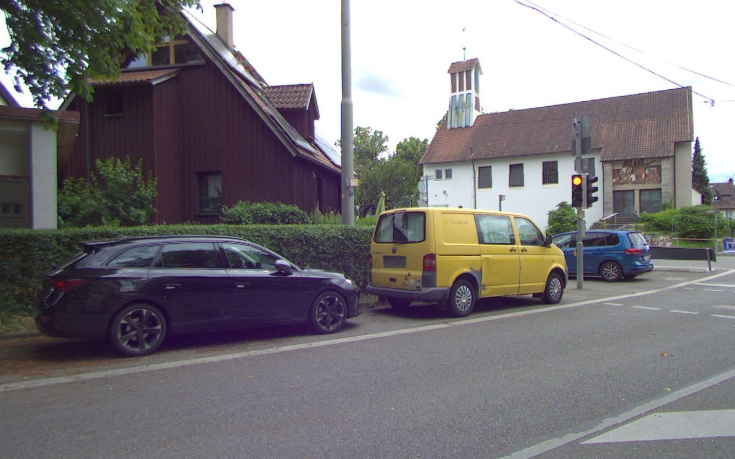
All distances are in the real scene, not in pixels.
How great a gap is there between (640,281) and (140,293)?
13972 mm

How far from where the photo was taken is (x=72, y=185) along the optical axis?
56.7ft

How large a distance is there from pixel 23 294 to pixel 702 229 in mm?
38819

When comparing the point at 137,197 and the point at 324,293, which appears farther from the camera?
the point at 137,197

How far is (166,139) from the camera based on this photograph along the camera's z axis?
1609 cm

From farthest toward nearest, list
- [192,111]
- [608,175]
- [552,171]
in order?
1. [552,171]
2. [608,175]
3. [192,111]

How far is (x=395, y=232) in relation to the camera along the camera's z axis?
10.2 m

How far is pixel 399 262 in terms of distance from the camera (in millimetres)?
9313

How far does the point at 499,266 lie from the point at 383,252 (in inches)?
91.3

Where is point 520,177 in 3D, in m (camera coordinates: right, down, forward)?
(15.38, -4.97, 51.28)

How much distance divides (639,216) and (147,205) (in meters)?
36.2

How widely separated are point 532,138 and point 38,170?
46822mm

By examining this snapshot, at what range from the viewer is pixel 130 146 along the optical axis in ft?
50.3

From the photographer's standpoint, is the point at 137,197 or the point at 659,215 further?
the point at 659,215

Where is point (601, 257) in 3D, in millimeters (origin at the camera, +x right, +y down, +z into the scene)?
(7503, 867, 16447)

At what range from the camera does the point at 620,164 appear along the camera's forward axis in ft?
149

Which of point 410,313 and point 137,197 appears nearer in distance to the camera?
point 410,313

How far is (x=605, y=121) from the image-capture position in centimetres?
4915

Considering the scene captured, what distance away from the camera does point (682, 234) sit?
31363 mm

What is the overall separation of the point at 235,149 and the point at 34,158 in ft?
18.8

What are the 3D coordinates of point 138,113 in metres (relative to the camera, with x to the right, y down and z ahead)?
(-6.99, -3.39, 15.27)

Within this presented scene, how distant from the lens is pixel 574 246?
14.1 meters

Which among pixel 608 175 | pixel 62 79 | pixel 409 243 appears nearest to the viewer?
pixel 62 79
